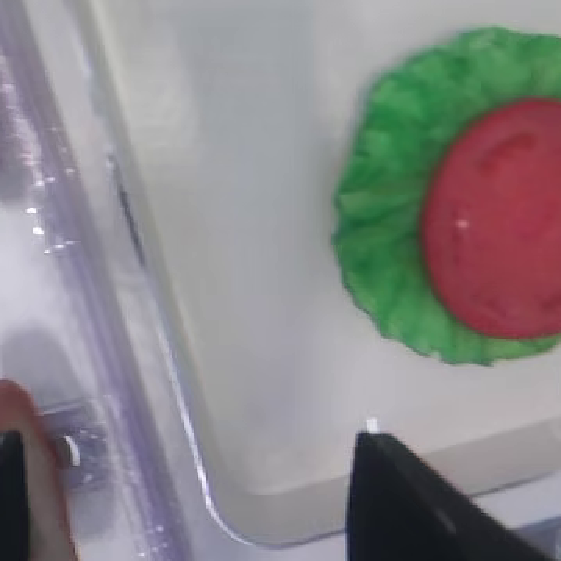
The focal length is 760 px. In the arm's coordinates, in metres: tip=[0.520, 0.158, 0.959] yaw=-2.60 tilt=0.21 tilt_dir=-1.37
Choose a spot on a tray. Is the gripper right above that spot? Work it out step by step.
Tray: at (238, 55)
Where the gripper would land: (149, 281)
Error right in the picture ≈ 0.033 m
Error up in the picture ≈ 0.083 m
Picture right, in the arm's axes = (cos(yaw), sin(yaw)) = (cos(-2.60), sin(-2.60)) = (-0.857, -0.516)
Picture up, in the arm's axes = (-sin(yaw), cos(yaw)) = (0.516, -0.857)
Move = error right · picture right + error up · picture up = 0.033 · (-0.857, -0.516) + 0.083 · (0.516, -0.857) = (0.015, -0.088) m
Goal = tip + move = (0.520, 0.158) + (0.015, -0.088) = (0.535, 0.070) m
Distance to move = √(0.015² + (-0.088)²) = 0.089 m
Lined up (within 0.02 m)? 0.089 ≥ 0.02, so no
